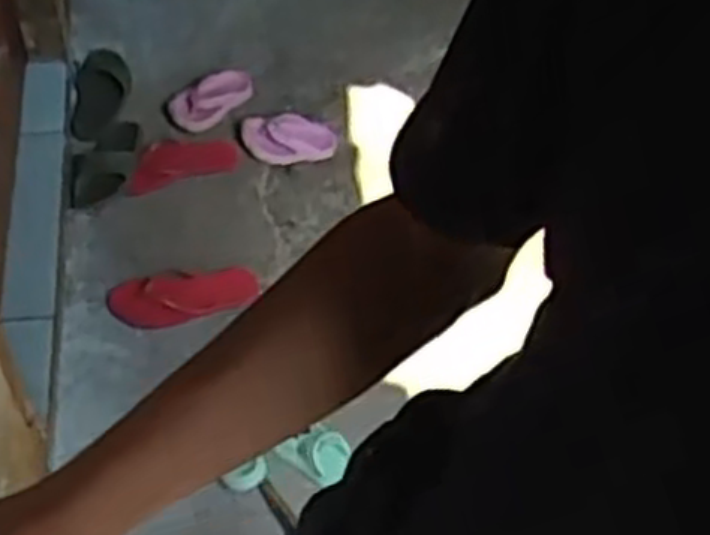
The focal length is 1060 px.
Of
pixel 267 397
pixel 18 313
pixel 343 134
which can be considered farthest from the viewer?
pixel 343 134

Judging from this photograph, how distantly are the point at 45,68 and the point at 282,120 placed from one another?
48.1cm

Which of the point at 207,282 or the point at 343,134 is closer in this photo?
the point at 207,282

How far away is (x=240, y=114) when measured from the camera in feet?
6.87

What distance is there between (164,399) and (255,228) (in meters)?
1.52

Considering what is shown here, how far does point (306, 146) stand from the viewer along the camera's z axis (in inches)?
81.25

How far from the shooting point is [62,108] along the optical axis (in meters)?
2.01

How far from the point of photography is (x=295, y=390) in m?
0.47

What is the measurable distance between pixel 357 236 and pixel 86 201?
143.7 centimetres

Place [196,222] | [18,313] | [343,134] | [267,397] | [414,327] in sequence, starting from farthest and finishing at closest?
[343,134] → [196,222] → [18,313] → [414,327] → [267,397]

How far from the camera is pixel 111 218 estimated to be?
6.096ft

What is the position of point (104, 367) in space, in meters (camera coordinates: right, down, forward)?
(-0.392, 0.157, 1.639)

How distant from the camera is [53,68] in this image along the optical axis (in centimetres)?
207.0

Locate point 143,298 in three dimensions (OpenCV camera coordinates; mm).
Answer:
(-348, 52, 1721)

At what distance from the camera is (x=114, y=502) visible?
406 mm

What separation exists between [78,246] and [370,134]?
649 millimetres

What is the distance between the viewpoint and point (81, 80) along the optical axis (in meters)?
2.10

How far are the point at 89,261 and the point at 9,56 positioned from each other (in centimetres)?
39.2

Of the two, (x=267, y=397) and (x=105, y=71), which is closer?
(x=267, y=397)

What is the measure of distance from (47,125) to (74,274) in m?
0.34

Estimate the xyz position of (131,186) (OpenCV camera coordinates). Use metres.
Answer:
(-0.404, -0.146, 1.894)

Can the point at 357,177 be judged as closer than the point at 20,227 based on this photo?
No

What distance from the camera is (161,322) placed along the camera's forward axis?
68.00 inches
